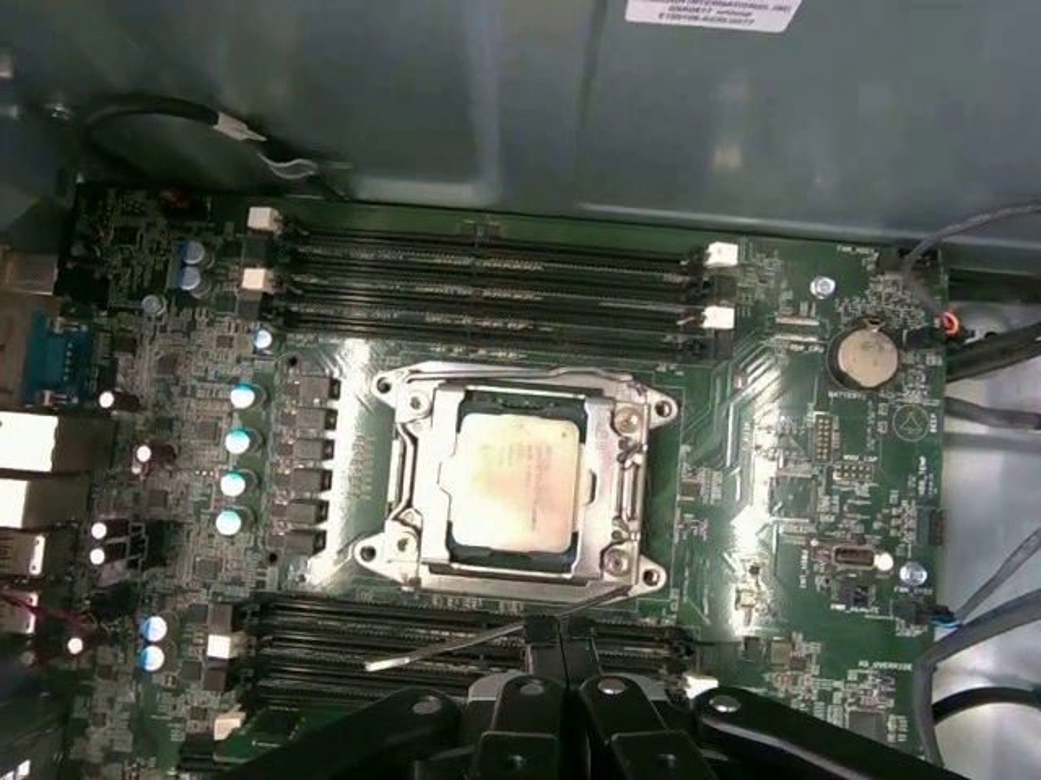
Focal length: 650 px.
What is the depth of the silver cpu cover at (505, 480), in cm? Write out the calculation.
Real size: about 8.2 cm
Endpoints: (391, 472), (643, 490)
Size in pixels = sqrt((643 - 391)^2 + (490 - 472)^2) = 253 px
Depth = focal length * real size / size in pixels = 650 * 8.2 / 253 = 21.1 cm
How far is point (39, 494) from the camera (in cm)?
19.3
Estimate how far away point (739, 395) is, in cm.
21.7
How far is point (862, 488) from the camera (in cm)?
21.6
